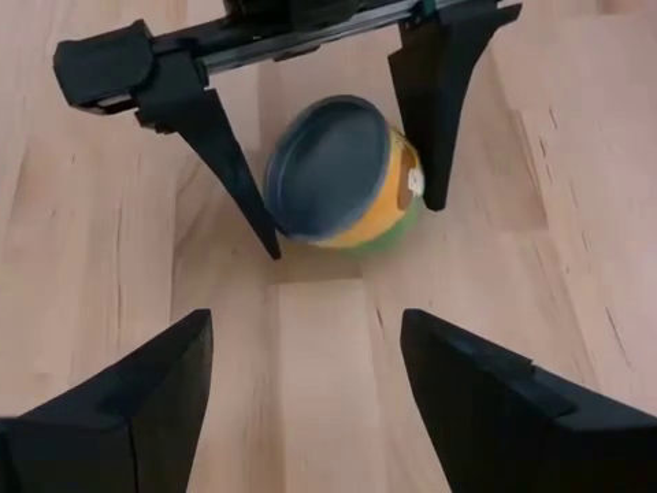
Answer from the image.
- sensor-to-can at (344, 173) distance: 0.178 m
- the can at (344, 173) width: 0.059 m
